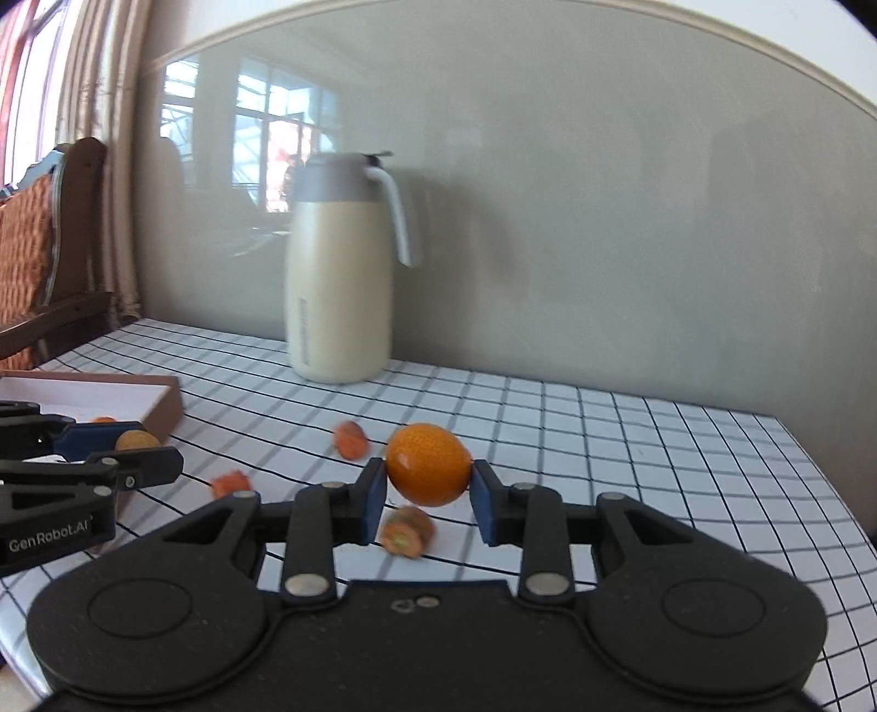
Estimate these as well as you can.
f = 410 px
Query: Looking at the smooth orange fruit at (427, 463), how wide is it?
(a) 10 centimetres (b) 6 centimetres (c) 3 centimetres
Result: (c)
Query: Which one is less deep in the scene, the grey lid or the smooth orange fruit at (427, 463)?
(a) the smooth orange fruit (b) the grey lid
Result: (a)
